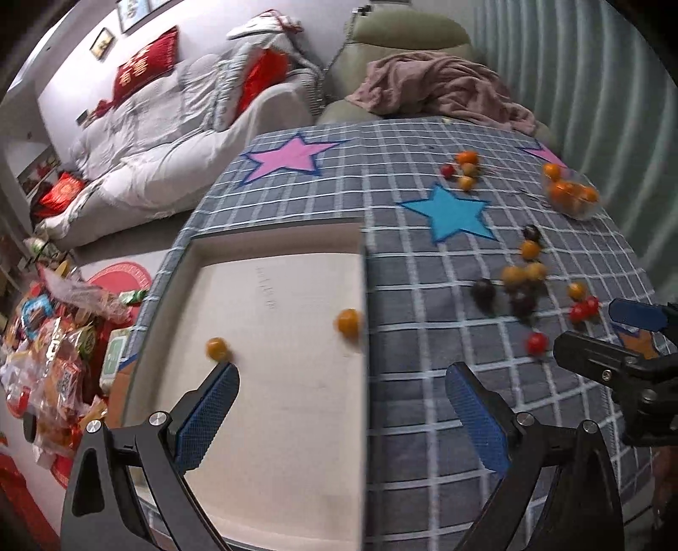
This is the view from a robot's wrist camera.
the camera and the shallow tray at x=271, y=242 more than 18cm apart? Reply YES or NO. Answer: YES
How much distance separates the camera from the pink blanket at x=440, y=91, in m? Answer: The pink blanket at x=440, y=91 lies at roughly 0.708m from the camera.
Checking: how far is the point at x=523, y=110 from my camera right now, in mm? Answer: The range from the camera to the point at x=523, y=110 is 643mm.
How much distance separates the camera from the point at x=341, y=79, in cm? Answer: The point at x=341, y=79 lies at roughly 106.5cm from the camera.
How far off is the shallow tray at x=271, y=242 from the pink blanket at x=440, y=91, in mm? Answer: A straight line from the pink blanket at x=440, y=91 to the shallow tray at x=271, y=242 would be 916mm long.
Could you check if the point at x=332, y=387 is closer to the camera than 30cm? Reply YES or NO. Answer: YES
